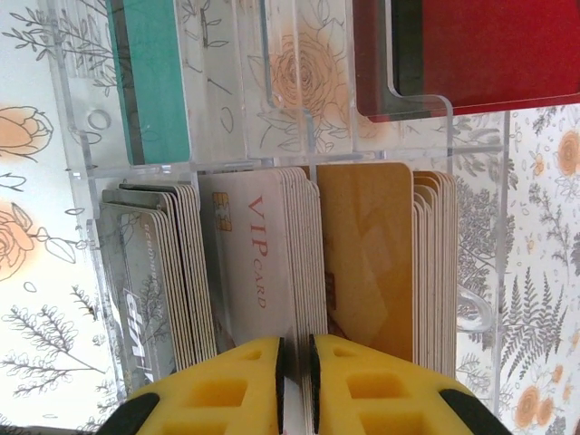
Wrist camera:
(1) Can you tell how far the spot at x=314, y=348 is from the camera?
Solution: 8.0 cm
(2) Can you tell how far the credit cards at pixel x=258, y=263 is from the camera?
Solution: 9.1 cm
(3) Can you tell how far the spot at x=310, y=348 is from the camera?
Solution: 9.0 cm
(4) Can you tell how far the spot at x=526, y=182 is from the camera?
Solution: 28.3 cm
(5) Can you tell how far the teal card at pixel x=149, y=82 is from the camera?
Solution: 13.6 cm
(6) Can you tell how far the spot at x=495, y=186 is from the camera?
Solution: 26.1 cm
